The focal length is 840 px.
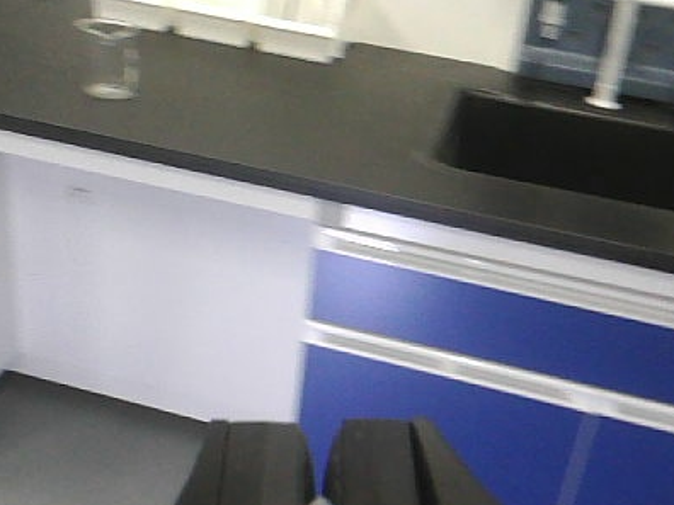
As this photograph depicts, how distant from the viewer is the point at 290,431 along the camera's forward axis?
0.378 feet

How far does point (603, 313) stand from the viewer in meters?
1.008

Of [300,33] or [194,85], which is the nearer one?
[194,85]

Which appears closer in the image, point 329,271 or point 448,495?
point 448,495

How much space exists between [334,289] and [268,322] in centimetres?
39.9

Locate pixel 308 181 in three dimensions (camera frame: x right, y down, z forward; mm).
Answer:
(-34, -87, 1016)

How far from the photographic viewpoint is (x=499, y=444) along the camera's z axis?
111.3cm

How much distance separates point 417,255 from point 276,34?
60.7cm

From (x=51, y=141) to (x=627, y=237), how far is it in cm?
71.2

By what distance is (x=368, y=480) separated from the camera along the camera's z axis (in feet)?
0.336

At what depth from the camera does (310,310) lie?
3.597 ft

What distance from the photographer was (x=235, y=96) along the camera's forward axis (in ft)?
4.126

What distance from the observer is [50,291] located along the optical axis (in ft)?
5.079

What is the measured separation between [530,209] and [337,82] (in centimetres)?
49.7

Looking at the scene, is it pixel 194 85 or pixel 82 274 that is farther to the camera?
pixel 82 274

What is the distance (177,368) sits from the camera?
1547 millimetres

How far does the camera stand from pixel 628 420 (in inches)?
41.71

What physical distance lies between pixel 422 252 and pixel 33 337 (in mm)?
912

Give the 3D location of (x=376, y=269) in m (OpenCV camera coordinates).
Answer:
(0.050, 0.022, 1.051)

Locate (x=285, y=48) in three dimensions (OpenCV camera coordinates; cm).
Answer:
(-9.1, -35.8, 146.9)

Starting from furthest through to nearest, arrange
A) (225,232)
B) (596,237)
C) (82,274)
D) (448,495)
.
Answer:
(82,274), (225,232), (596,237), (448,495)

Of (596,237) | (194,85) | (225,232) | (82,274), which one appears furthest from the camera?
(82,274)

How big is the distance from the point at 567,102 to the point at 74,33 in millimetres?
855
